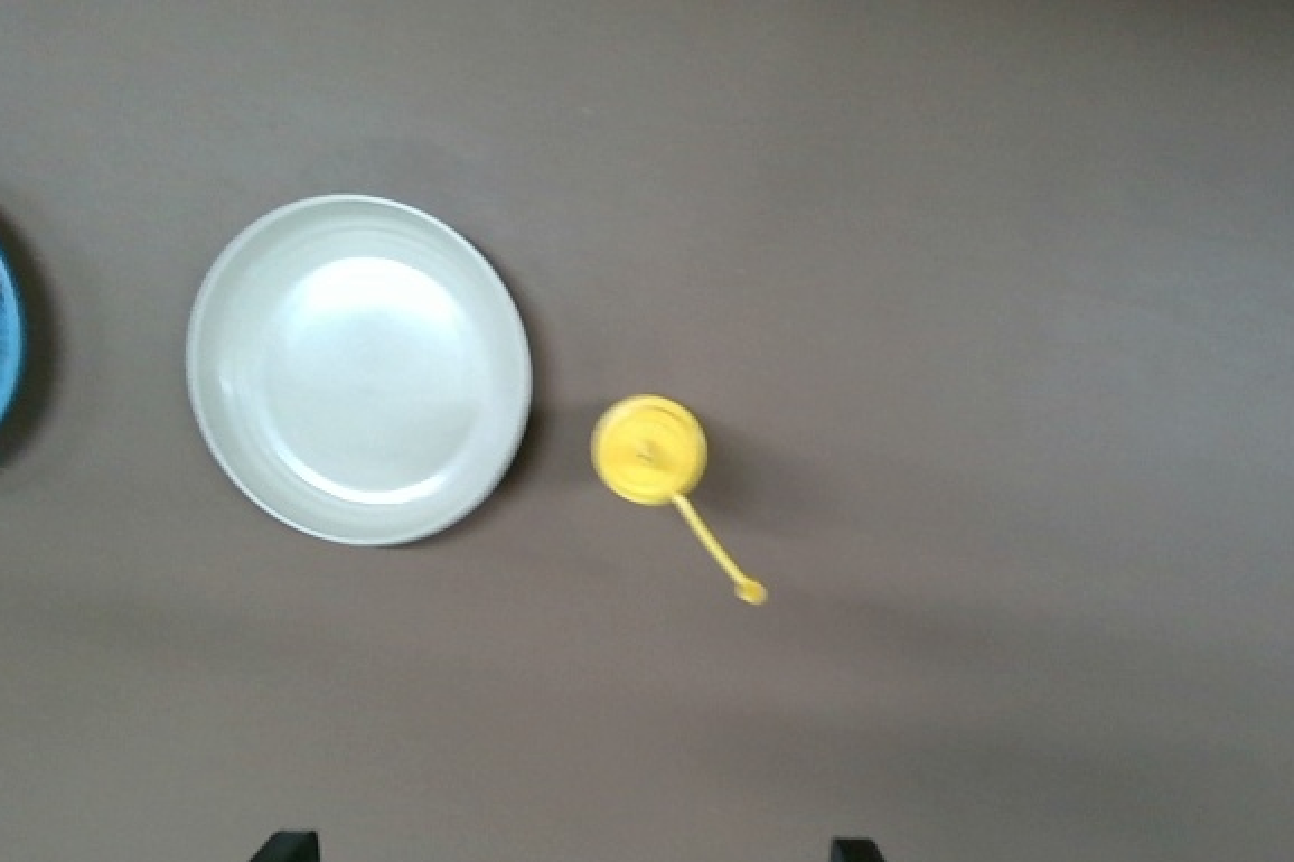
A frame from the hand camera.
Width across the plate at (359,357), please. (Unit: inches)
7.9
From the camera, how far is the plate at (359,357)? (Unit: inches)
20.3
